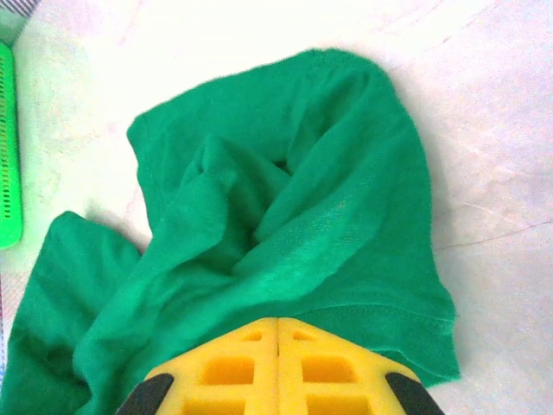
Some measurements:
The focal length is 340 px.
Estimate the distance from the camera to the surface at (493, 213).

11.8 centimeters

Which object, the surface at (74, 293) or the surface at (331, 223), has more distance to the camera?

The surface at (74, 293)

Between the surface at (316, 24) and the surface at (323, 292), which is nearer the lens?

The surface at (323, 292)

what depth is the surface at (327, 158) at

13.7 centimeters

How far apart, point to point, are the green cloth at (285, 217) and the surface at (327, 158)?

3.0 centimeters

